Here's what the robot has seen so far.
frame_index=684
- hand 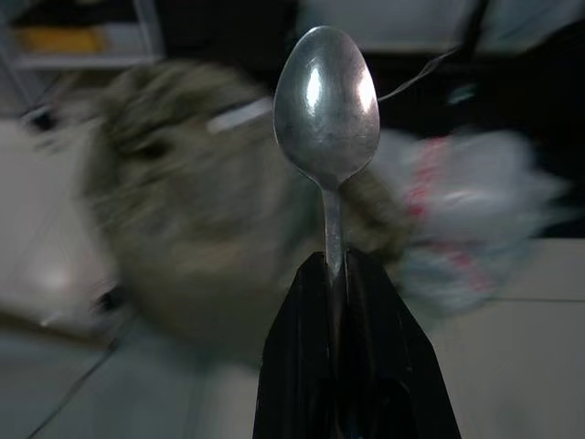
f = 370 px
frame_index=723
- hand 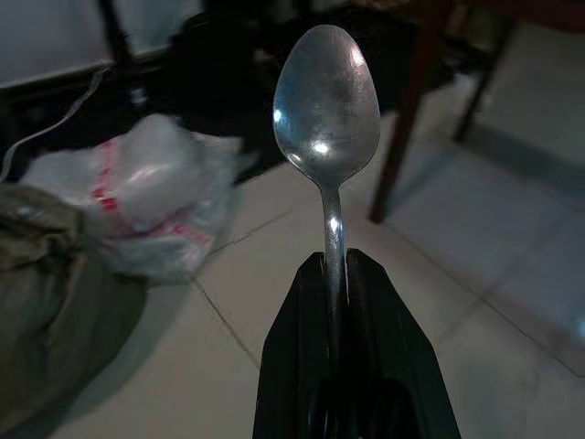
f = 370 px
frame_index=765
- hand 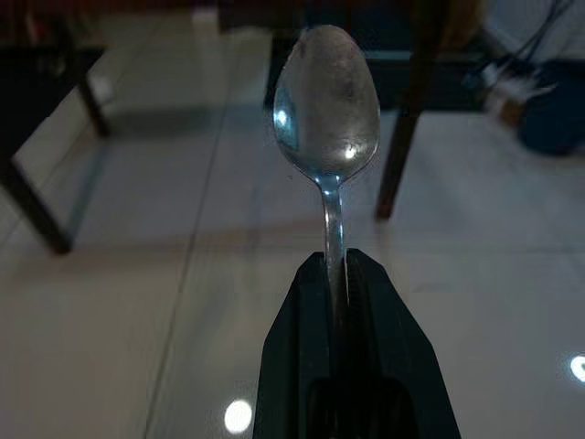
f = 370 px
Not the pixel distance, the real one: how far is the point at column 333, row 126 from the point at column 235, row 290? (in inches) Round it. ~33in
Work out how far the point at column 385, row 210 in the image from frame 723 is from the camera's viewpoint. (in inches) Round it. ~41in
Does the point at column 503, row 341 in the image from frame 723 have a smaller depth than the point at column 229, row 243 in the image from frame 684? no
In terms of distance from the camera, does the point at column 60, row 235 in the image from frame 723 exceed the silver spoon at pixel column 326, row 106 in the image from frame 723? yes
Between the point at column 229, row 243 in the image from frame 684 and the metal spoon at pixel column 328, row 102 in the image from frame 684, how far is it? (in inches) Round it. ~18in
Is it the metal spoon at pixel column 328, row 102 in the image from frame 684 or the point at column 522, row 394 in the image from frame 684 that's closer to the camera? the metal spoon at pixel column 328, row 102 in the image from frame 684
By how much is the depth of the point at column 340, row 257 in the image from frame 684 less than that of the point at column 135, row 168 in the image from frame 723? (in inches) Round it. 30in
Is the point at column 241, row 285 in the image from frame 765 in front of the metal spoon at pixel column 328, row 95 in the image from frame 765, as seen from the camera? no
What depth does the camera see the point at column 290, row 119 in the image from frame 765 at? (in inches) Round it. ~5in
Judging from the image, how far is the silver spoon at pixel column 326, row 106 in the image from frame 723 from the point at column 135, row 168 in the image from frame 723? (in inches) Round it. ~32in
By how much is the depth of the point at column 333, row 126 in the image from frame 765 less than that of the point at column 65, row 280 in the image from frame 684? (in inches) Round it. 33in
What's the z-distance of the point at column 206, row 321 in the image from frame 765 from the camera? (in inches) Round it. ~34in
